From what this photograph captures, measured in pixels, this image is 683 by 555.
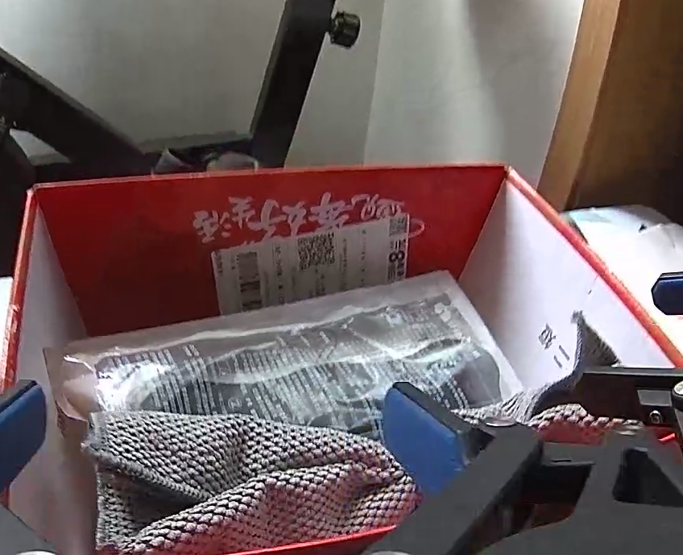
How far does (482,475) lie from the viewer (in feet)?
0.273

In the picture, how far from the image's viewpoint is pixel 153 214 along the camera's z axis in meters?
0.331

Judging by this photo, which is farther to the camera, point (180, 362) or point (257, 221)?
point (257, 221)

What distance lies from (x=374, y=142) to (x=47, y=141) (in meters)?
0.697

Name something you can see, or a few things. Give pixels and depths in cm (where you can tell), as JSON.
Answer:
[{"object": "grey knitted cloth", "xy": [246, 486], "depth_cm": 21.2}, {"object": "clear plastic packet", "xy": [287, 357]}, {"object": "black exercise bike", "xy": [37, 97], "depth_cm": 70.4}, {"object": "red cardboard box", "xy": [271, 181], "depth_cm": 34.5}]

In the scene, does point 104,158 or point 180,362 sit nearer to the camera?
point 180,362

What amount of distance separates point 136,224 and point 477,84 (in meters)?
0.676

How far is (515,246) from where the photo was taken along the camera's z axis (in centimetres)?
38.8

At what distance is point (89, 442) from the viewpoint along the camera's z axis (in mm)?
196

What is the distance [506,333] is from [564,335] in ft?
0.162

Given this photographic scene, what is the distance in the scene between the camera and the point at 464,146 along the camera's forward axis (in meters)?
0.931

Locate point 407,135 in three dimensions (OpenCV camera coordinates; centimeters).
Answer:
(12.9, -26.0, 110.2)

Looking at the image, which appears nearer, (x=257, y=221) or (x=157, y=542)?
(x=157, y=542)

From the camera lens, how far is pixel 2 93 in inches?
26.21

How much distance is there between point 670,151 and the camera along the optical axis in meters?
0.710

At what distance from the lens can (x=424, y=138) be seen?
104.7 centimetres

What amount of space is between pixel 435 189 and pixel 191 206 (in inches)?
6.19

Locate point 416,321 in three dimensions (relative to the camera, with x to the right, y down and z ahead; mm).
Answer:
(45, 26, 358)
